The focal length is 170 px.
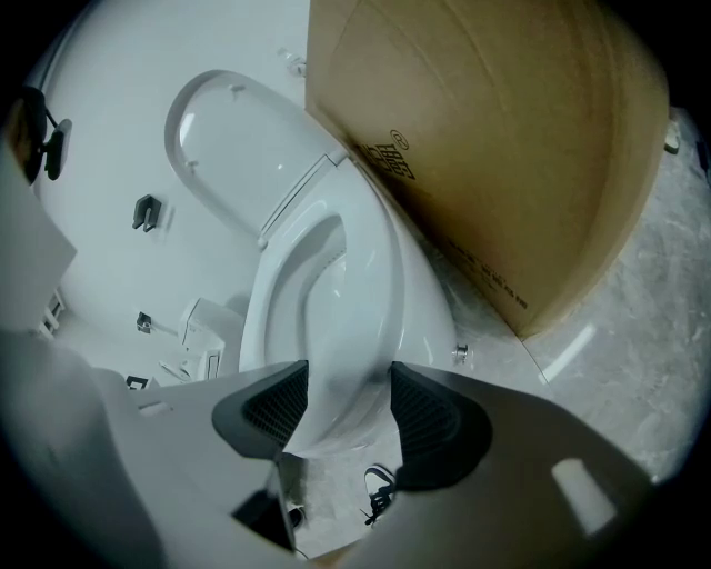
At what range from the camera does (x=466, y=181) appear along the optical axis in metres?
0.152

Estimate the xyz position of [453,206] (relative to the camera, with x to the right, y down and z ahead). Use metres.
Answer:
(0.156, -0.117, 0.226)

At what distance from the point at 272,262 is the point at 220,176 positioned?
324mm

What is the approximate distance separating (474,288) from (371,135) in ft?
1.703

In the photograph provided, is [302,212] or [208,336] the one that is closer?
[302,212]

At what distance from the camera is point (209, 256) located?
0.760 meters

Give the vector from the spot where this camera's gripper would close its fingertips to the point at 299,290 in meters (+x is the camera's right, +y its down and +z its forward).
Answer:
(-0.138, -0.029, 0.331)

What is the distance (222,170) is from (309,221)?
341mm

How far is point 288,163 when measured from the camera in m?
0.378

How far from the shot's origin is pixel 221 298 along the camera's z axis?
3.187 feet

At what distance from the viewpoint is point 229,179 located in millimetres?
379

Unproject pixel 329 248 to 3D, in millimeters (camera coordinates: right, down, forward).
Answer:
(-63, -87, 429)

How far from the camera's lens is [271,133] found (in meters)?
0.322

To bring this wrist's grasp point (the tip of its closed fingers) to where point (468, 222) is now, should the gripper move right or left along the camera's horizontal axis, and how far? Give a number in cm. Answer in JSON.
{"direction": "right", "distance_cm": 18.7}

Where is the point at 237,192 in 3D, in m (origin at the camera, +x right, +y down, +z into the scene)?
(-0.346, -0.265, 0.408)

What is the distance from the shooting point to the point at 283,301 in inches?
15.48

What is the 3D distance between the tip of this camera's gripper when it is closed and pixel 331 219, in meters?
0.286

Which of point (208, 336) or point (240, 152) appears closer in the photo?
point (240, 152)

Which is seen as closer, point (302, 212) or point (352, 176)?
point (352, 176)

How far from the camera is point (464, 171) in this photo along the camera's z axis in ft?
0.457

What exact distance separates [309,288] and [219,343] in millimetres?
710

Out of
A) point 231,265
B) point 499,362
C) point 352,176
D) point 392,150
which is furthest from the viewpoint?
point 231,265

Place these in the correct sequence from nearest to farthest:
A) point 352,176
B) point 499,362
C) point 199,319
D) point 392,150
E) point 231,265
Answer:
point 392,150
point 352,176
point 499,362
point 199,319
point 231,265

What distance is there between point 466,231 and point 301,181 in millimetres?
412

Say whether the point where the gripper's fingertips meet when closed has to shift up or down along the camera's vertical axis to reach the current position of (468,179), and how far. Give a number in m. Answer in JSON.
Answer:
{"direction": "up", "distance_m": 0.164}

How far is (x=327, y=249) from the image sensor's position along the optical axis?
430 mm

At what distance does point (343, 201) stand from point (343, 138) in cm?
21.1
